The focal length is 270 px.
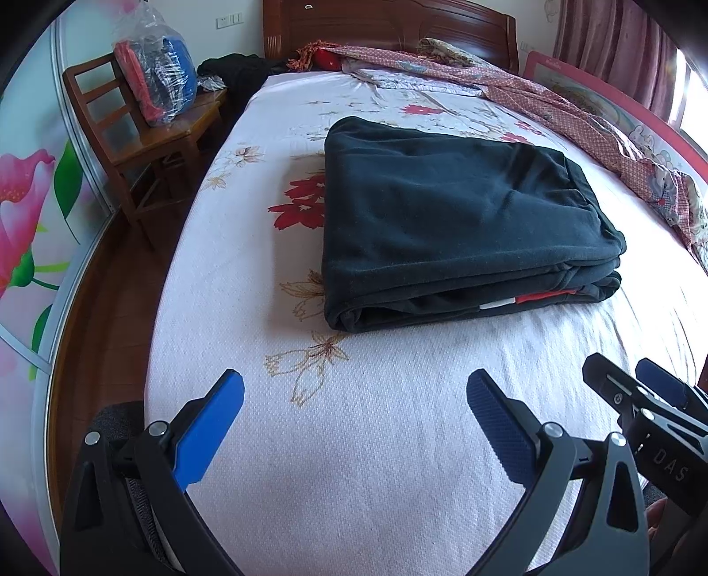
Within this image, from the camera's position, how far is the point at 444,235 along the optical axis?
16.1 centimetres

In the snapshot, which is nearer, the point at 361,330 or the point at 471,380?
the point at 471,380

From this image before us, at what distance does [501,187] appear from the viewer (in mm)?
208

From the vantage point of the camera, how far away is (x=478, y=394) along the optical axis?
98 mm

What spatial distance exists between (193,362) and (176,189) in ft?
3.581

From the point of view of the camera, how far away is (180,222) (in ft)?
3.253

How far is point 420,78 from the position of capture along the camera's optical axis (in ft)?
2.490

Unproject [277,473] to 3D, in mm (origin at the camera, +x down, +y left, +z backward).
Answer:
(92, 40, -117)

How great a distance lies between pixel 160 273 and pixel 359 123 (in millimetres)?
950

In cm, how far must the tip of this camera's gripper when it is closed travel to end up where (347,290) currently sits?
4.1

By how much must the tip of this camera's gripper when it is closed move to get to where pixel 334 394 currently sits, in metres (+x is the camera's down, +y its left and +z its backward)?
(0.019, 0.010, -0.015)

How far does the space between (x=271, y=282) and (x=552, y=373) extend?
217mm

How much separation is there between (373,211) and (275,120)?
15.73 inches

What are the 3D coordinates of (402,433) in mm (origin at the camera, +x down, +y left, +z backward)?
(73, -26, -133)

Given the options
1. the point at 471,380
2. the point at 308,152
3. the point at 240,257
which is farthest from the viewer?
the point at 308,152

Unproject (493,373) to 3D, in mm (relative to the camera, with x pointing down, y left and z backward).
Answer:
(48, -90, -153)

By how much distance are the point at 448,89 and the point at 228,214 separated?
90.6 centimetres

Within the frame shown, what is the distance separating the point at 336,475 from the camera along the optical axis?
119 mm

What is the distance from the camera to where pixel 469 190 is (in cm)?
19.1

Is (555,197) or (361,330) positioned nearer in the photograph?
(361,330)

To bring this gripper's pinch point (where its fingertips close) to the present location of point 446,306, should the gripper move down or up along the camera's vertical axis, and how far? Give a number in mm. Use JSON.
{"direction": "up", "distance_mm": 29}

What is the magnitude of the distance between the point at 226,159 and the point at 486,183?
0.325 meters

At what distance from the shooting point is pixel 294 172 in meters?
0.285

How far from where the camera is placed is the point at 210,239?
8.53 inches

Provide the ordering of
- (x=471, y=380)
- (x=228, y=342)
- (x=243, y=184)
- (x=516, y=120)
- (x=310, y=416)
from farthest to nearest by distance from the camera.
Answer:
(x=516, y=120) > (x=243, y=184) > (x=228, y=342) > (x=310, y=416) > (x=471, y=380)

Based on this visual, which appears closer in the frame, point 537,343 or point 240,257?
point 537,343

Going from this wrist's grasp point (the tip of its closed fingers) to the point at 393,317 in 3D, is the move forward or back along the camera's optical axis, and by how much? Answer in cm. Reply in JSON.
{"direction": "forward", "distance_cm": 3.2}
